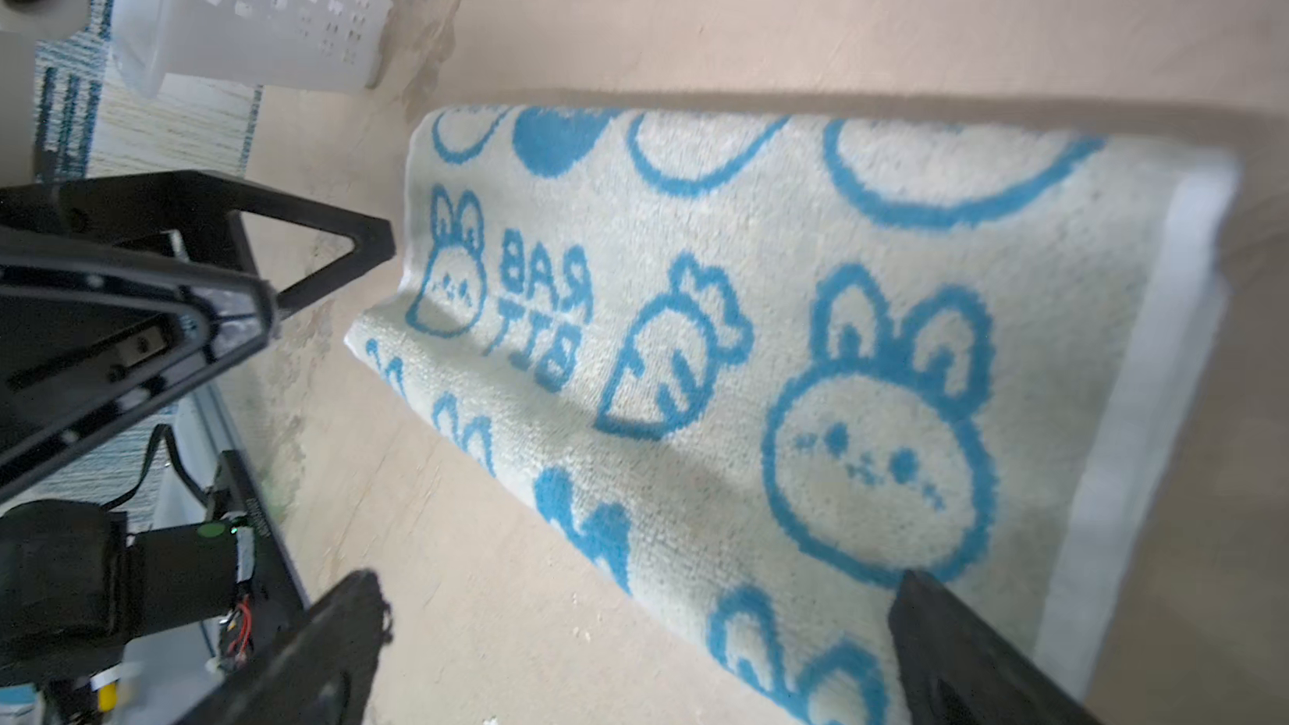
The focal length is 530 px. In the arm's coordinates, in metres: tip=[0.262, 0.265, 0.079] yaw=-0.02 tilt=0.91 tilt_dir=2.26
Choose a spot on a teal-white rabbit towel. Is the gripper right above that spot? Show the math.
Teal-white rabbit towel: pixel (779, 344)
Going straight down, the gripper lands at: (738, 560)
Offset right in the picture ≈ 0.009 m
Offset up in the picture ≈ 0.047 m
Picture right, in the arm's axes = (cos(yaw), sin(yaw)) = (cos(-0.02), sin(-0.02)) = (1.000, -0.020)
Picture up, in the arm's axes = (-sin(yaw), cos(yaw)) = (0.020, 1.000)
Move = offset right × picture right + offset up × picture up = 0.009 × (1.000, -0.020) + 0.047 × (0.020, 1.000) = (0.010, 0.047) m
Goal = tip + move = (0.262, 0.265) + (0.010, 0.047) = (0.272, 0.312) m
Length of the move = √(0.010² + 0.047²) = 0.048 m
Lined up (within 0.02 m)? 0.048 ≥ 0.02, so no
